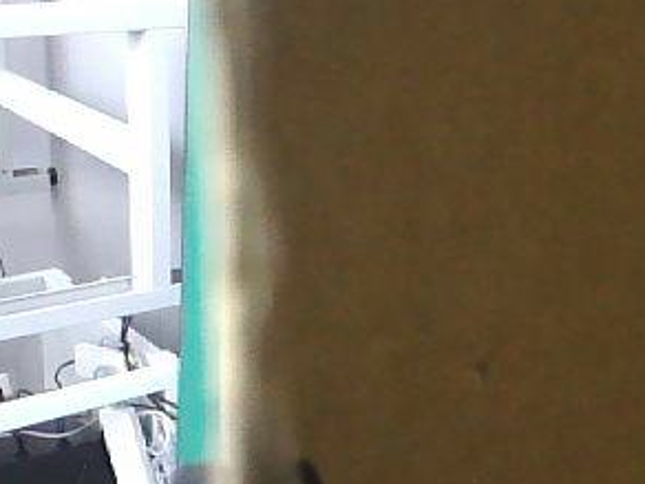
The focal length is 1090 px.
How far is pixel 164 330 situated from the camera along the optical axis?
2.65 m

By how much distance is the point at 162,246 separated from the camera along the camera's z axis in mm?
2448

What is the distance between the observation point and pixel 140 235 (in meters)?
2.45

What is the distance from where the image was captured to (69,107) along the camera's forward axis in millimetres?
2775

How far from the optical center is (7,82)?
3.13 m

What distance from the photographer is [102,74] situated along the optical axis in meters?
2.82
